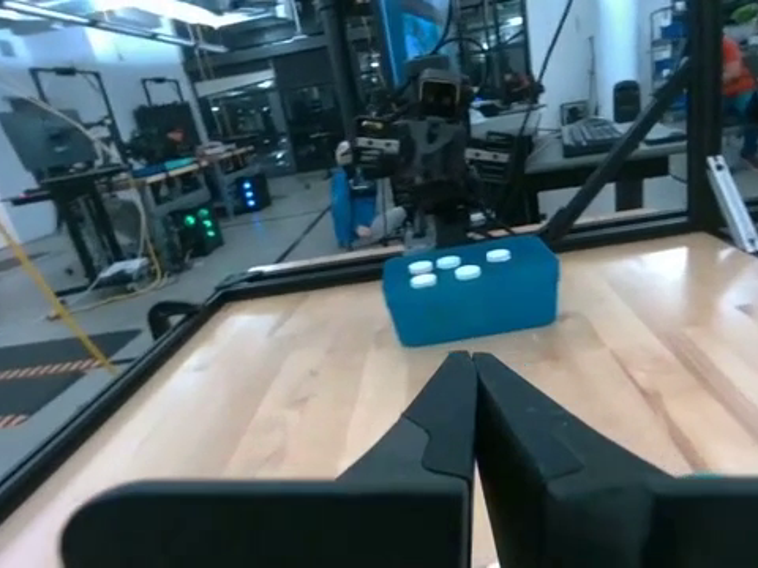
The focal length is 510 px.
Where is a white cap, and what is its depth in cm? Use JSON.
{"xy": [466, 273], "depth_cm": 53.8}
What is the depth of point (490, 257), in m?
0.58
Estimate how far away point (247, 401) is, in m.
0.49
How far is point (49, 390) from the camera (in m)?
2.61
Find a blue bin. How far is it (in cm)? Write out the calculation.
Position in the image: (502, 302)
Edge pixels: (387, 305), (558, 275)
Span in the image = √((558 − 387)² + (305 − 275)²) = 174 px
True span ≈ 17.4 cm
Depth = focal length × true span / span in the image = 510 × 17.4 / 174 = 51.0 cm
